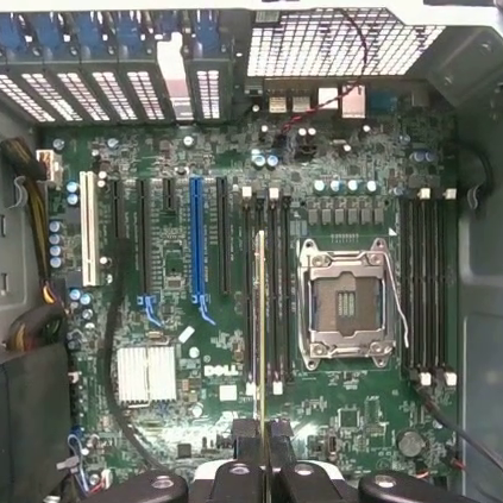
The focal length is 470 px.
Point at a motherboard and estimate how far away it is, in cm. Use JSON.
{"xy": [285, 266], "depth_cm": 36.7}
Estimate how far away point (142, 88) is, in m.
0.294
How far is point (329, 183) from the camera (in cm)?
36.8
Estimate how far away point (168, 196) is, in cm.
35.8
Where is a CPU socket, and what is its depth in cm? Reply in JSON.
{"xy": [346, 309], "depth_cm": 36.9}
